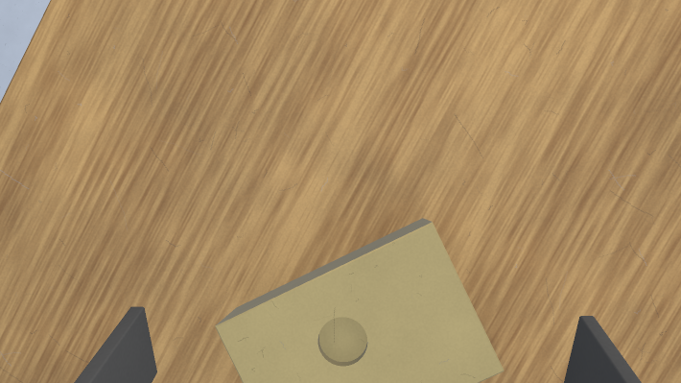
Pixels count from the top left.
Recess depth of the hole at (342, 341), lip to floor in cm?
0.4 centimetres.
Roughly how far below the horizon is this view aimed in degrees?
87°.
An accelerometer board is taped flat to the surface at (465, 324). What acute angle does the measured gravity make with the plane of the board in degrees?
90°.
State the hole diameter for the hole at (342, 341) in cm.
1.7 centimetres.
